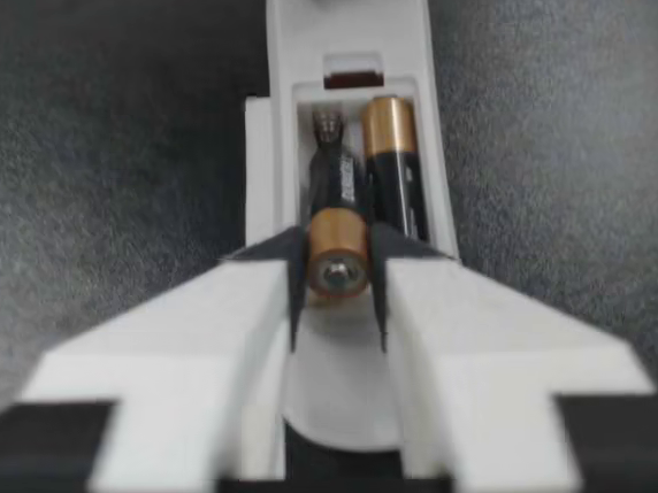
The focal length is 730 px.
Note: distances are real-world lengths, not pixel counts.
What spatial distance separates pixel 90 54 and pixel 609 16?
0.160 metres

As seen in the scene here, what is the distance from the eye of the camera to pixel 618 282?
19.3 centimetres

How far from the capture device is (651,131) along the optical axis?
21.1 centimetres

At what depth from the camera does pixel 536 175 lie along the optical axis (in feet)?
0.675

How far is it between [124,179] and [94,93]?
0.032 m

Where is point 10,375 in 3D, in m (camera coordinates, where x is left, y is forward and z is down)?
(0.080, 0.185, 0.033)

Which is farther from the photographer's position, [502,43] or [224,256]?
[502,43]

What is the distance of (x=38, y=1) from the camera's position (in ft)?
0.762

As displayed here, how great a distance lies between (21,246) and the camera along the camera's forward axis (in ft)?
0.654

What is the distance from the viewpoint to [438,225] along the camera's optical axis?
0.558 ft

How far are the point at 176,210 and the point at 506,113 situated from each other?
9.9 centimetres

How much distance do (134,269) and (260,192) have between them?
0.040 meters

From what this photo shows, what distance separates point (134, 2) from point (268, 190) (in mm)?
82

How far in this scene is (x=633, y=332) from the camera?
0.614 feet

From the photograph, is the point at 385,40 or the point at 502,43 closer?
the point at 385,40

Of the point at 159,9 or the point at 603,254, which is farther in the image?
the point at 159,9

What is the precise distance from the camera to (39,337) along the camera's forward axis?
18.9 cm

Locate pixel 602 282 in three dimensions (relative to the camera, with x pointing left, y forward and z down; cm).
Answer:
(-7.2, 19.3, 0.9)

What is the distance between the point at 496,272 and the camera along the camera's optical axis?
194 mm

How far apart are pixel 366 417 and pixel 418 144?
0.068 m

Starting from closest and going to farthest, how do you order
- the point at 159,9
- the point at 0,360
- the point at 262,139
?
the point at 0,360
the point at 262,139
the point at 159,9

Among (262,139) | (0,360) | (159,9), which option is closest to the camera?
(0,360)

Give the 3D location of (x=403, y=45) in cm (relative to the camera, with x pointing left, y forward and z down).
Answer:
(-1.9, 19.2, -5.3)
